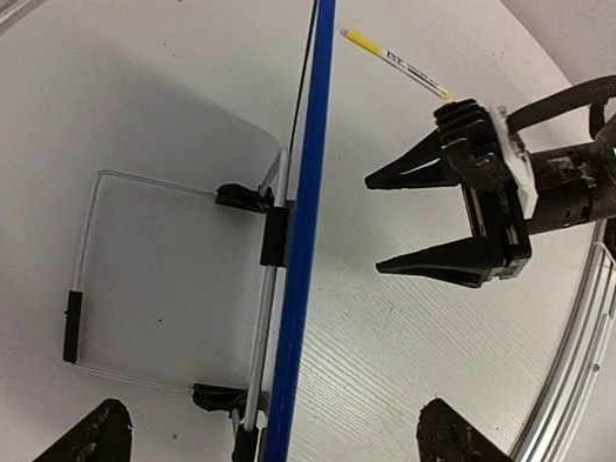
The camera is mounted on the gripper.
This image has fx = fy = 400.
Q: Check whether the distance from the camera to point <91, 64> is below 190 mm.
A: No
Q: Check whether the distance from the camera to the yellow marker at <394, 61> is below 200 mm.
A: No
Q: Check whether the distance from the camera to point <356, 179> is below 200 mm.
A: No
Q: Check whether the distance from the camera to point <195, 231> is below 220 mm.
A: No
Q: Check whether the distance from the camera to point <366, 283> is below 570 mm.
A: Yes
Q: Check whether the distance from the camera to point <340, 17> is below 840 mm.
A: Yes
